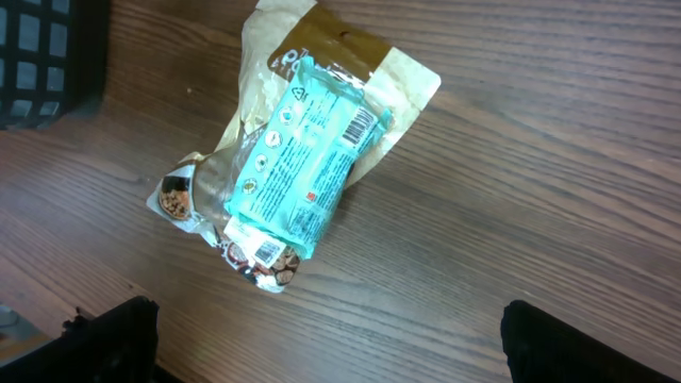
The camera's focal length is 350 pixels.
Seen from the camera, of the spot at (300, 69) and the spot at (321, 316) the further one is the spot at (321, 316).
Along the depth axis, the spot at (53, 156) lies beyond the spot at (501, 55) by 166mm.
The distance from the camera to the spot at (547, 151) comes out to 234mm.
